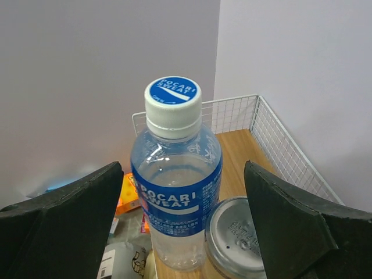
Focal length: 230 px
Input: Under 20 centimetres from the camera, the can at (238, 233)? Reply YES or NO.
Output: YES
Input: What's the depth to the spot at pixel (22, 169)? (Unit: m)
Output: 0.652 metres
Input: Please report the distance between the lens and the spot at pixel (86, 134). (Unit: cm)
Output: 61.8 centimetres
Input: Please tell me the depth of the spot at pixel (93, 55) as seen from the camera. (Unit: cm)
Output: 46.7 centimetres
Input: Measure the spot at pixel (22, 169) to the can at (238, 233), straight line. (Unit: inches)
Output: 28.6 inches
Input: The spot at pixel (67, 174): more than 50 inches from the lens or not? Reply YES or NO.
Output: NO
